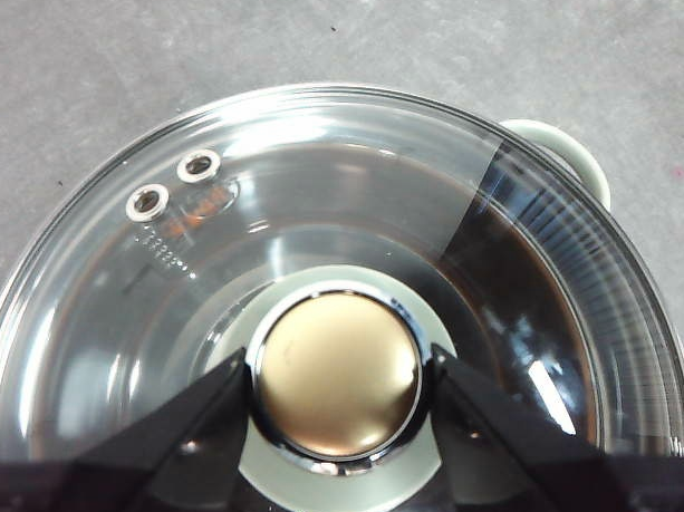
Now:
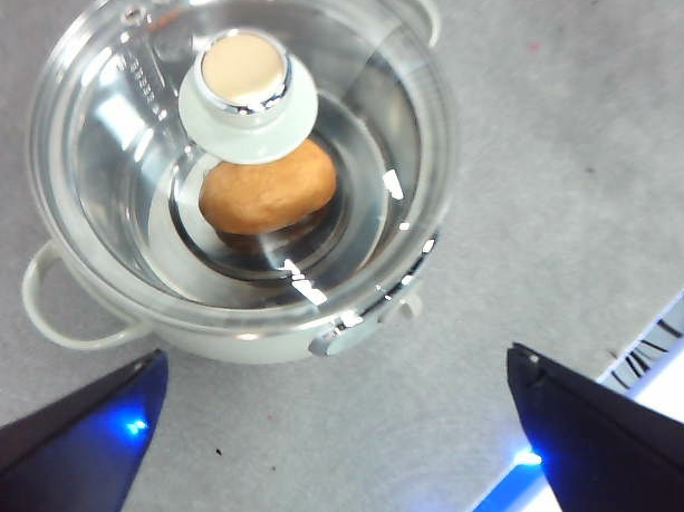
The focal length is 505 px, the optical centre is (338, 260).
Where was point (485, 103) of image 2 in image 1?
hidden
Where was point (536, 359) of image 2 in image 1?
on the gripper
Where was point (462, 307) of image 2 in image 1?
out of view
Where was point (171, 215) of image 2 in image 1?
hidden
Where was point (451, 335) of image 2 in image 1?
out of view
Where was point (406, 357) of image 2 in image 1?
out of view
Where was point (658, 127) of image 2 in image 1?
out of view
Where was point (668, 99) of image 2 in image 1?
out of view
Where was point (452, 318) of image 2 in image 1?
out of view
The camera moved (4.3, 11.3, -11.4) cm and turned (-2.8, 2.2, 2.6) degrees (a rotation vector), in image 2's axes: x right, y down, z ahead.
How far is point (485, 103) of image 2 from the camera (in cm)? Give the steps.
In image 1: hidden, so can't triangulate
Estimated depth ≈ 47.1 cm
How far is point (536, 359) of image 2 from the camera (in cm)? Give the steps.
In image 1: it moves with the camera, so can't triangulate
Estimated depth ≈ 9.3 cm
